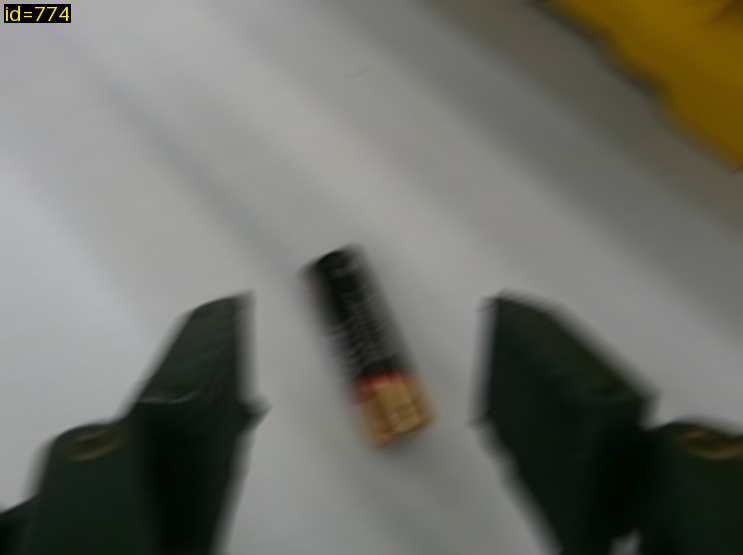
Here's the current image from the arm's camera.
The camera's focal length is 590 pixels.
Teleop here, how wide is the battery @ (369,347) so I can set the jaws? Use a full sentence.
To fit around the battery @ (369,347), the fingers should spread 1.3 centimetres.
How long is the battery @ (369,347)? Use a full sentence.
The longest visible dimension of the battery @ (369,347) is 5.1 centimetres.
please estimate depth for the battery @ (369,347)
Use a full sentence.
The camera is separated from the battery @ (369,347) by 14.4 centimetres.
